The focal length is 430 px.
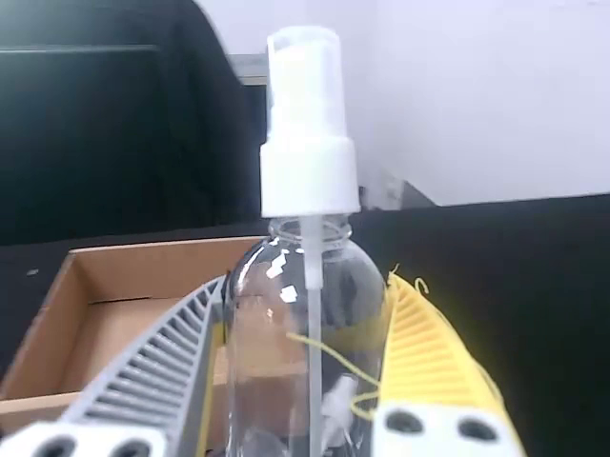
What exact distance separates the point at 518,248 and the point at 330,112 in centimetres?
45.8

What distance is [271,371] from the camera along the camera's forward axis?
106 mm

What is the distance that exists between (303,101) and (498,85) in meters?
0.951

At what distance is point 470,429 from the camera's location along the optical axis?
7.5 centimetres

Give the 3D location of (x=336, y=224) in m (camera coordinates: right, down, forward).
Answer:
(0.011, 0.000, 0.109)

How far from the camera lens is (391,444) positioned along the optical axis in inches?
2.74

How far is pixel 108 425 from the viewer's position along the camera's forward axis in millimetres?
74

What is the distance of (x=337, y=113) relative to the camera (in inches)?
4.33

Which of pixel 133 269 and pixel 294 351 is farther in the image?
pixel 133 269

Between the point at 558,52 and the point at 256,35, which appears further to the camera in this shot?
the point at 256,35

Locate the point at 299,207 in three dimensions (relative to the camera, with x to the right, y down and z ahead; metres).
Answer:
(0.001, -0.004, 0.106)

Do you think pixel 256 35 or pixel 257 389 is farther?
pixel 256 35

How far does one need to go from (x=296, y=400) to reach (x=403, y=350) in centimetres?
2.9

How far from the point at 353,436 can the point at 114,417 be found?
0.057 metres

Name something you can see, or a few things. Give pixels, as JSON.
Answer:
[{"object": "upright clear bottle", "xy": [286, 352]}]

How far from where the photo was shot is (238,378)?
0.111 m

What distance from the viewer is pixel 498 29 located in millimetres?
892

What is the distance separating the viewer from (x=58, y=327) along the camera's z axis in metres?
0.304
